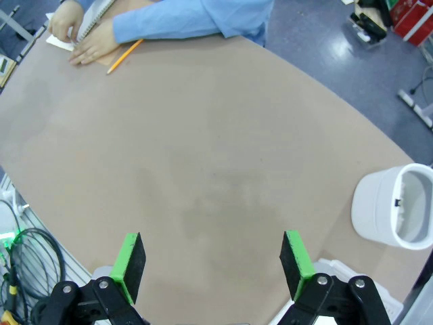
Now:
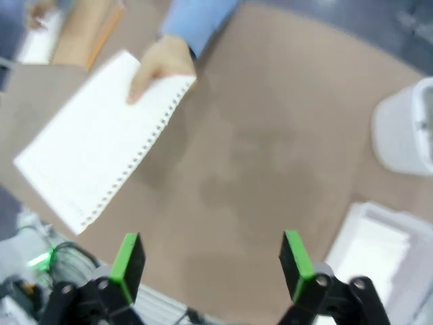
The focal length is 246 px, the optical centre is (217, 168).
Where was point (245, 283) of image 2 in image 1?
[207, 310]
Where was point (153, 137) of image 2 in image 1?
moved
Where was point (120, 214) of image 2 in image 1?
[104, 218]
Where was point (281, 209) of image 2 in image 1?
[256, 250]
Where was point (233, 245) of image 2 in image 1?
[204, 273]
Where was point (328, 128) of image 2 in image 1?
[314, 189]
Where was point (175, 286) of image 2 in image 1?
[139, 299]
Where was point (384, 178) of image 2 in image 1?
[353, 242]
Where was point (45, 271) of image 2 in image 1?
[6, 250]
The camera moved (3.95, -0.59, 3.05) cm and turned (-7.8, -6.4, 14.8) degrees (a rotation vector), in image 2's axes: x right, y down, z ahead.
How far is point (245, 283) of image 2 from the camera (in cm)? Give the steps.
Match in image 1: (207, 310)
Lens distortion: too large to triangulate
Depth: about 40.7 cm
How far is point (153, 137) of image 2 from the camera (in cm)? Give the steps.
Match in image 1: it moved, so can't triangulate
Depth: about 24.7 cm
